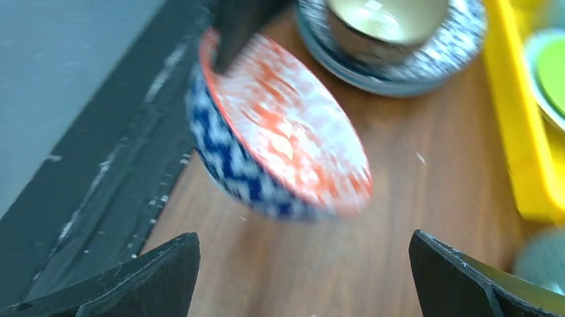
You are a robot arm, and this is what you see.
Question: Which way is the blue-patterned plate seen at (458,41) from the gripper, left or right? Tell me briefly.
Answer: right

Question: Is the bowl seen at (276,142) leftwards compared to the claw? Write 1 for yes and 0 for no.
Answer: 1

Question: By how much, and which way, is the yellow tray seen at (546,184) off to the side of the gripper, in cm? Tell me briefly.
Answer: 23.6 cm right, roughly.

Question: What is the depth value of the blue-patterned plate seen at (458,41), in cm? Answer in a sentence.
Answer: The depth is 42.8 cm.

